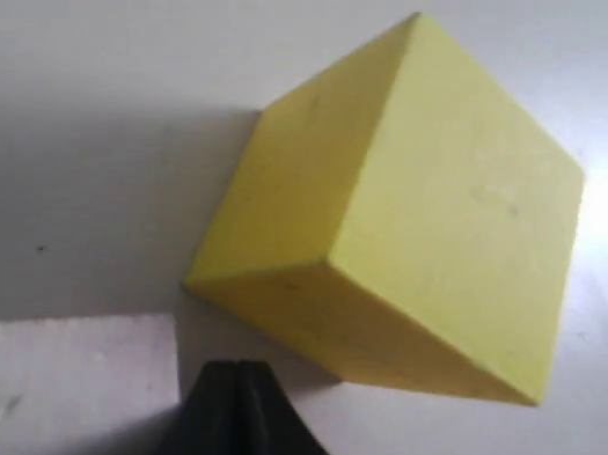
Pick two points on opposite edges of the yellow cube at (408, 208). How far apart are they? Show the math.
Physical size ~ 8.4 cm
Opposite edges: (252, 136), (564, 280)
Size in the image = sqrt((564 - 252)**2 + (280 - 136)**2) = 344 px
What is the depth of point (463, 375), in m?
0.117
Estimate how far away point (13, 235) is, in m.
0.128
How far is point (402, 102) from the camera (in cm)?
10.8
